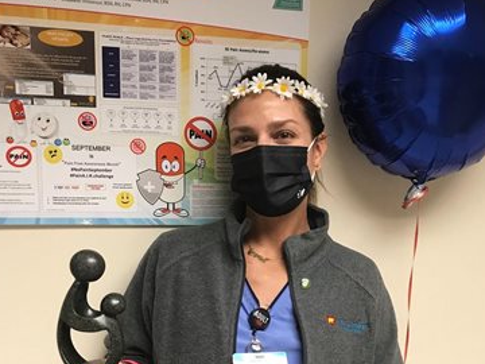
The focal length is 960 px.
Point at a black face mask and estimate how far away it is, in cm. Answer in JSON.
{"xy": [271, 178], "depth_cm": 149.7}
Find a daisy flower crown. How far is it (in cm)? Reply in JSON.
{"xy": [276, 88], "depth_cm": 151.6}
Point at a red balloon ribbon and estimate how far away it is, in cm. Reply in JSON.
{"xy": [406, 355], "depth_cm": 184.7}
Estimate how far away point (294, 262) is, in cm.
153.3
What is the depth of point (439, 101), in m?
1.56
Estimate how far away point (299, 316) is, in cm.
150.4
